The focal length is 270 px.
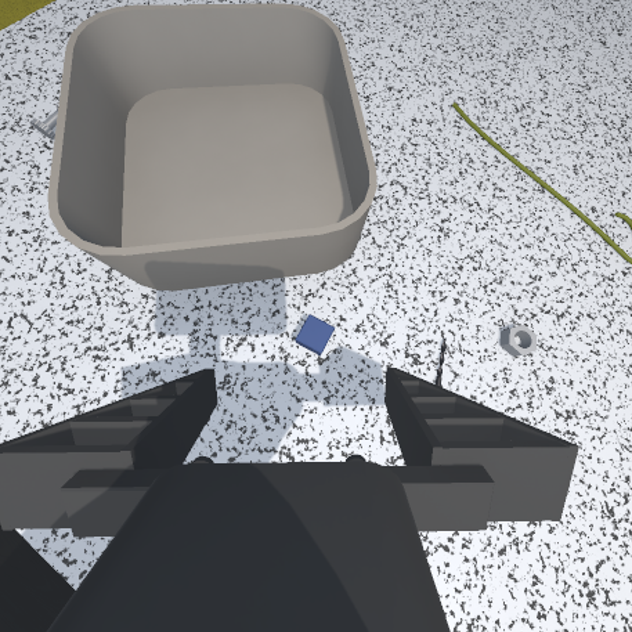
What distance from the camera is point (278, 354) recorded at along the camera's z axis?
7.44 inches

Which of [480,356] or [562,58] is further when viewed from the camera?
[562,58]

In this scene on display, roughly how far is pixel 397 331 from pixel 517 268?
0.11 meters

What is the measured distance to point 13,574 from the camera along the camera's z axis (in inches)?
17.74

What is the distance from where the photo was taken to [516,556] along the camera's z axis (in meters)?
0.16

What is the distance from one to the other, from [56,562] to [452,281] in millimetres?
296

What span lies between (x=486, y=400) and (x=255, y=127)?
10.99 inches

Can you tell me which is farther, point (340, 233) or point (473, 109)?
point (473, 109)

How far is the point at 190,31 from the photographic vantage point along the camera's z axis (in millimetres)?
201

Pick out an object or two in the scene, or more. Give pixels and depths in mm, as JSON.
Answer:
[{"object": "bin", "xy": [210, 144], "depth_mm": 225}, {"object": "bolt", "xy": [47, 125], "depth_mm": 218}, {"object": "nut", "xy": [524, 339], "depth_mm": 190}, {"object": "cube", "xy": [314, 335], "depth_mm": 173}]

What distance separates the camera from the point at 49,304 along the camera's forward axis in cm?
19.4

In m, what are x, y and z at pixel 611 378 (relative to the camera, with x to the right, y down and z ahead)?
(0.215, 0.045, 0.189)

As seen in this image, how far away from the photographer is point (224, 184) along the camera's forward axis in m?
0.22

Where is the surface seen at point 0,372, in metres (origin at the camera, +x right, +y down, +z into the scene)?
(-0.196, 0.035, 0.184)

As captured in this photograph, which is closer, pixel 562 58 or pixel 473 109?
pixel 473 109

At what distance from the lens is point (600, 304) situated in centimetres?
20.2

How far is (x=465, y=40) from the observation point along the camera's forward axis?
10.58 inches

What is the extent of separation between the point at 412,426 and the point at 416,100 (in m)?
0.30
